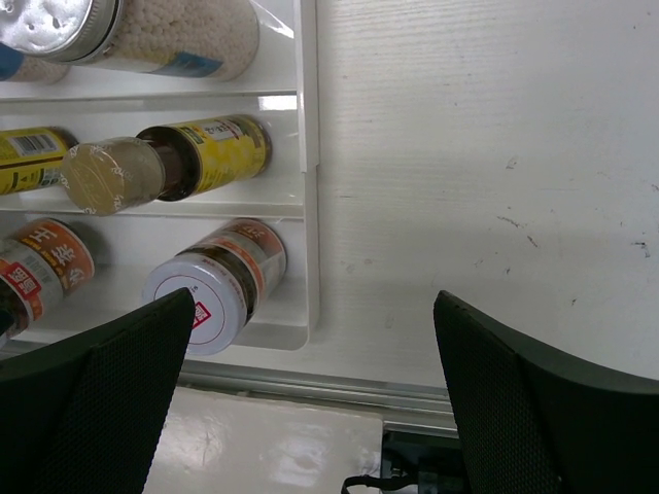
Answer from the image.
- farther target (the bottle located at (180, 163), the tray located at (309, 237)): the tray
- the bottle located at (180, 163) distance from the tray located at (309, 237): 0.12 m
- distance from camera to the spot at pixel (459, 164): 0.27 m
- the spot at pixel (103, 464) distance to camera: 0.09 m
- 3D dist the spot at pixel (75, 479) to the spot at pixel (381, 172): 0.24 m
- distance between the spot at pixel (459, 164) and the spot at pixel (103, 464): 0.25 m
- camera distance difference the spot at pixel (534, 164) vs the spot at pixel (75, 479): 0.18 m
